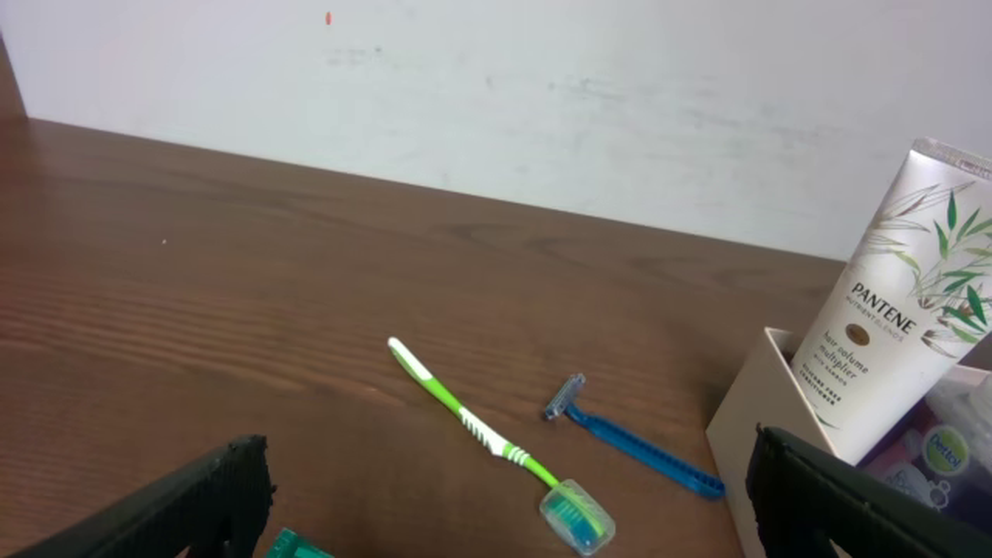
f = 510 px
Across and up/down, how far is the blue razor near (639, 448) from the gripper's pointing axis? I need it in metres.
You'd move 0.088 m right and 0.163 m down.
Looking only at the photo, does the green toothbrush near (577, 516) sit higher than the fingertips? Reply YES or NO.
NO.
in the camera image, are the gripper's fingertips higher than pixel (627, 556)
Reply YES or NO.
YES.
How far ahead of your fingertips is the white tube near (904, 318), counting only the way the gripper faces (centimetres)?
Around 12.6 cm forward.
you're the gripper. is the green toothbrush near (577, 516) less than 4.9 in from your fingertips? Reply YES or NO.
NO.
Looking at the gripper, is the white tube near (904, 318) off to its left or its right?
That's right.
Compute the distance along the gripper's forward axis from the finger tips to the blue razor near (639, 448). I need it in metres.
0.168 m along the approach axis.
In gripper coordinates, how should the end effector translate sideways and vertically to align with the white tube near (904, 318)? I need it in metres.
Move the gripper 0.185 m right and 0.044 m down.
